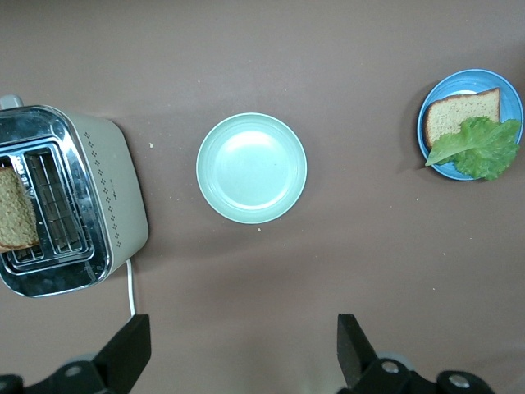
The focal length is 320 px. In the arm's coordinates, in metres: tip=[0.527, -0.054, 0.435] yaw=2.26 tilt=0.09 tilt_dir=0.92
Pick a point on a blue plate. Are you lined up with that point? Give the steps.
Blue plate: at (252, 158)
Going straight down, the gripper lands at: (254, 193)
Offset right in the image ≈ -0.002 m
Offset up in the image ≈ 0.065 m
Image right, in the arm's axes = (cos(yaw), sin(yaw)) = (cos(2.26), sin(2.26)) = (-0.636, 0.772)
Image up, in the arm's axes = (-sin(yaw), cos(yaw)) = (-0.772, -0.636)
Move = offset right × image right + offset up × image up = -0.002 × (-0.636, 0.772) + 0.065 × (-0.772, -0.636) = (-0.049, -0.043) m
New position = tip + move = (0.527, -0.054) + (-0.049, -0.043) = (0.478, -0.097) m
Distance to move = √((-0.049)² + (-0.043)²) = 0.065 m
Lined up (within 0.02 m)? 0.065 ≥ 0.02, so no
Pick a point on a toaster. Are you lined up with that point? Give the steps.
Toaster: at (70, 158)
Going straight down, the gripper lands at: (254, 193)
Offset right in the image ≈ -0.231 m
Offset up in the image ≈ 0.077 m
Image right, in the arm's axes = (cos(yaw), sin(yaw)) = (cos(2.26), sin(2.26)) = (-0.636, 0.772)
Image up, in the arm's axes = (-sin(yaw), cos(yaw)) = (-0.772, -0.636)
Move = offset right × image right + offset up × image up = -0.231 × (-0.636, 0.772) + 0.077 × (-0.772, -0.636) = (0.087, -0.227) m
New position = tip + move = (0.527, -0.054) + (0.087, -0.227) = (0.614, -0.281) m
Distance to move = √(0.087² + (-0.227)²) = 0.243 m
Lined up (within 0.02 m)? 0.243 ≥ 0.02, so no
